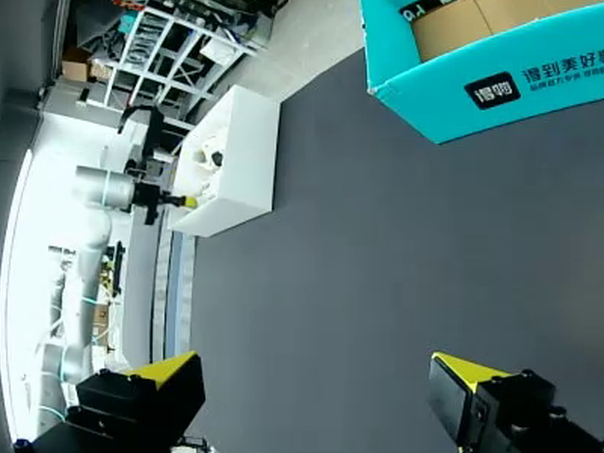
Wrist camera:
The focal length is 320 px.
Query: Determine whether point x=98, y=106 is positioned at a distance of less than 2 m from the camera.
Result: nope
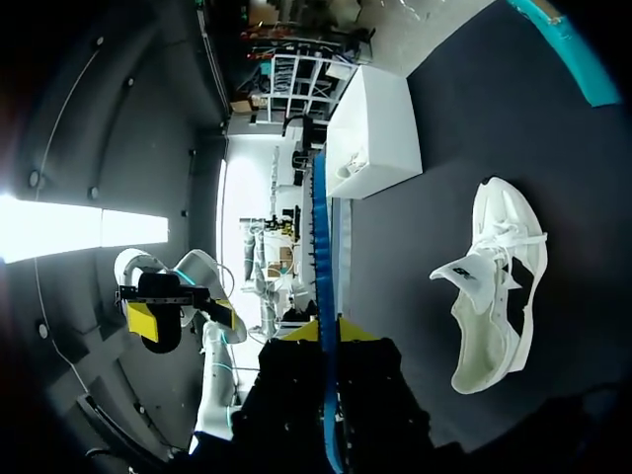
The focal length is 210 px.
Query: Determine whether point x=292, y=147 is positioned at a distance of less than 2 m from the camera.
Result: nope
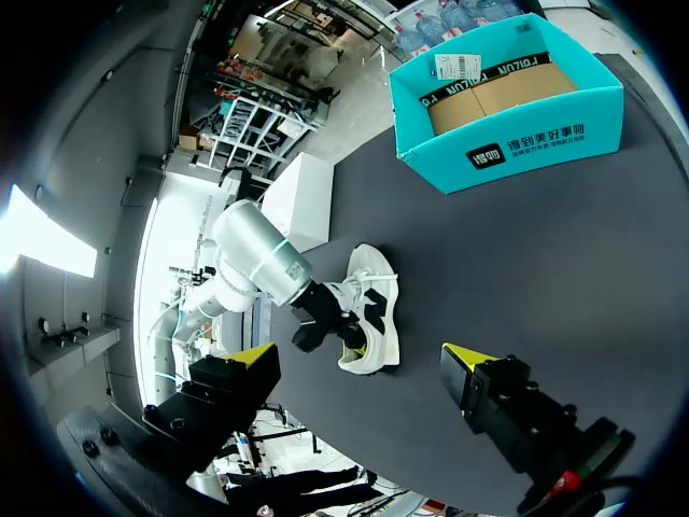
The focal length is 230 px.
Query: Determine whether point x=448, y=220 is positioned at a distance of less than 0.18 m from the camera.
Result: nope
